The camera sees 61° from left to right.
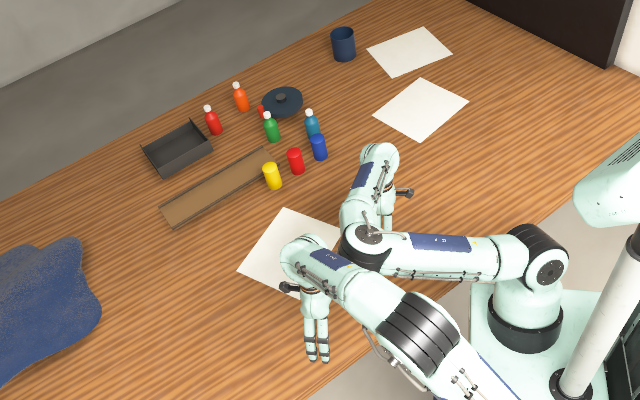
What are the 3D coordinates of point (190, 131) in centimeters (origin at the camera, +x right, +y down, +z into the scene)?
(-51.8, -27.4, 217.0)

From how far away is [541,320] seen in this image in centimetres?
121.9

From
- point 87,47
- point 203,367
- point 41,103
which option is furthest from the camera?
point 87,47

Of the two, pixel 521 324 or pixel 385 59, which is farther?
pixel 385 59

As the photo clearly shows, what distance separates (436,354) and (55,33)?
4081 millimetres

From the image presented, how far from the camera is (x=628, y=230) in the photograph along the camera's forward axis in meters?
2.419

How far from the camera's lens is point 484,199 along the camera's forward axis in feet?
5.698

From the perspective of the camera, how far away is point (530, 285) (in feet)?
3.864

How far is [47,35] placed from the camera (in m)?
3.934

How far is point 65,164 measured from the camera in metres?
3.310

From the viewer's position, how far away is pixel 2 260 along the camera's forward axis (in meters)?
1.855

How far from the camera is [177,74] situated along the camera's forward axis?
3.721 meters

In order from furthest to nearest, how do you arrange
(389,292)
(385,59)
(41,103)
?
1. (41,103)
2. (385,59)
3. (389,292)

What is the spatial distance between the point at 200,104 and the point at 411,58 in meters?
0.900

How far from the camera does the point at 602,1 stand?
73.88 inches

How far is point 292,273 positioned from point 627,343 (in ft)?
2.278

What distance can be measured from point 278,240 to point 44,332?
750 millimetres

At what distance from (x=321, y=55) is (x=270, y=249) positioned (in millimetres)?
1013

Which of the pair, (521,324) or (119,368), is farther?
(119,368)

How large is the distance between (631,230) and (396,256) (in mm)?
1816

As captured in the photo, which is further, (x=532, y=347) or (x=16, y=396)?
(x=16, y=396)

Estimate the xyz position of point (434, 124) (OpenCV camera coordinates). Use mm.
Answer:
(418, -276, 1980)

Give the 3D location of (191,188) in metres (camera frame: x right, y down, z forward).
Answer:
(-0.461, -0.041, 1.947)
